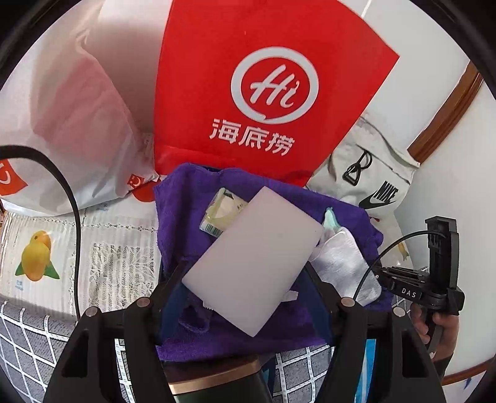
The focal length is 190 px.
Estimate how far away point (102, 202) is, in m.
0.17
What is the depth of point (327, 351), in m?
0.19
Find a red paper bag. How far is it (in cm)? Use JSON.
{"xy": [266, 93], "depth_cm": 15.5}
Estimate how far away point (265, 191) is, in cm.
12.5
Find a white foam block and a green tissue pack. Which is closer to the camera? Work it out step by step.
White foam block: pixel (252, 263), depth: about 10.3 cm
Green tissue pack: pixel (221, 212), depth: about 20.5 cm
Comparison: 10.3 < 20.5
Closer to the camera: white foam block
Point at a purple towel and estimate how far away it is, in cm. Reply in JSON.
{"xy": [183, 198], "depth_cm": 20.4}
